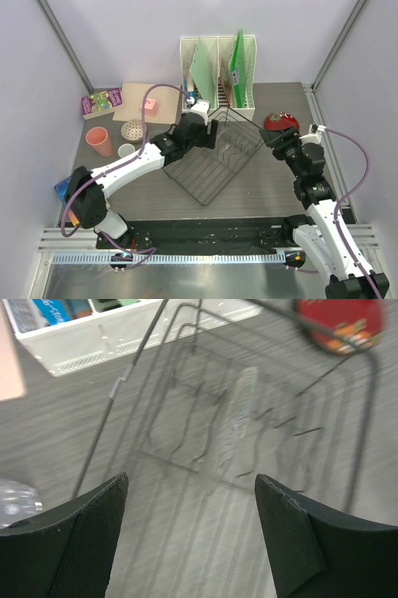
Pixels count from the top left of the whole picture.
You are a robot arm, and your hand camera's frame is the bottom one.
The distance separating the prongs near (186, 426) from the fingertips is 20.5 centimeters.
